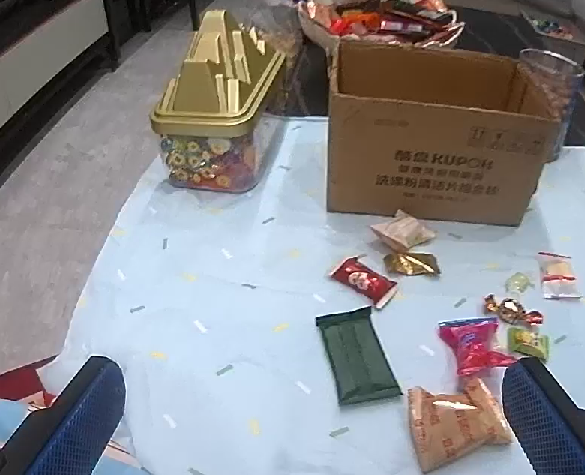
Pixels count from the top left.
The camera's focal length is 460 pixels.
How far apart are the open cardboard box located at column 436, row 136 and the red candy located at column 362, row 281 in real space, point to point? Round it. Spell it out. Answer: Sixteen centimetres
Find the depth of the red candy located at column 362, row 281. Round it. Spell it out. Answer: Forty-three centimetres
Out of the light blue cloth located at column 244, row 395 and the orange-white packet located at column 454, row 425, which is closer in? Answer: The orange-white packet
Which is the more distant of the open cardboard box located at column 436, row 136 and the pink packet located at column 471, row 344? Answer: The open cardboard box
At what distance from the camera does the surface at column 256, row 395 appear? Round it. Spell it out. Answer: Thirty-seven centimetres
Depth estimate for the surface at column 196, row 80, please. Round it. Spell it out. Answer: Forty-seven centimetres
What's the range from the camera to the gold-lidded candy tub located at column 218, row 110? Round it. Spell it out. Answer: Forty-eight centimetres
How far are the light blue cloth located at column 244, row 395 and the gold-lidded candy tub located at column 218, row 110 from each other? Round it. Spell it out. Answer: Thirty centimetres
